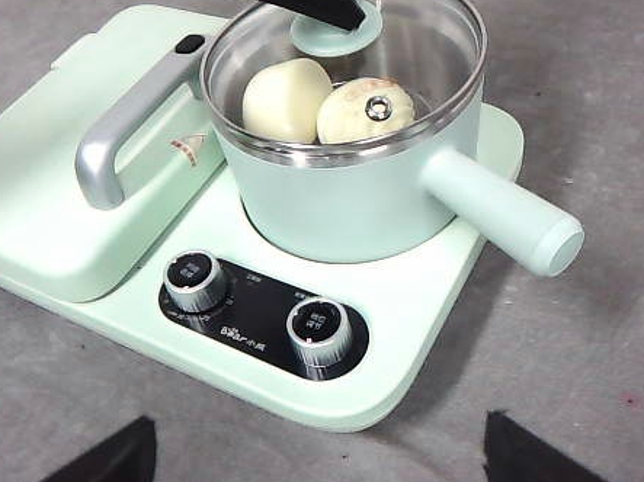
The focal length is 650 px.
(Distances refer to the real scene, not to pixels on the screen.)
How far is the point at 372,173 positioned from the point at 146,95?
15.7 centimetres

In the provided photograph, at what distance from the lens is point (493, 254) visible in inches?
17.35

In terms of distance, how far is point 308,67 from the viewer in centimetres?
39.2

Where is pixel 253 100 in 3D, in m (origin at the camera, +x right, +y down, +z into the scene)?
(-0.040, -0.082, 0.387)

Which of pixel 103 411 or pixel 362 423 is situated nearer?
pixel 362 423

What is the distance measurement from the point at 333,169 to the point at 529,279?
6.76 inches

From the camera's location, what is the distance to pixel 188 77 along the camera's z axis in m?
0.418

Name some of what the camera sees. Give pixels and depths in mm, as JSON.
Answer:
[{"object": "ribbed bun", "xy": [359, 113], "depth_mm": 350}, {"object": "smooth bun", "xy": [284, 97], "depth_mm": 386}]

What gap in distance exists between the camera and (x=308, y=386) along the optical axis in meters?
0.333

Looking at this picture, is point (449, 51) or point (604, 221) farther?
point (604, 221)

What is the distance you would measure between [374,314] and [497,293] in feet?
0.341

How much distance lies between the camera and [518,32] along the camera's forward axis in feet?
1.949

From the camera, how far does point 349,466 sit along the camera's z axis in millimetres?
360

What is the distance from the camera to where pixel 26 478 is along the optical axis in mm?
384

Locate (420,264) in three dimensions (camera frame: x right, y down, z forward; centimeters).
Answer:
(5.7, 1.4, 37.7)

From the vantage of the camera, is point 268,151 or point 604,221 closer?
point 268,151

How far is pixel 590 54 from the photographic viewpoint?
0.559 meters

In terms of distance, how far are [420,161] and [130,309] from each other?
0.618 feet
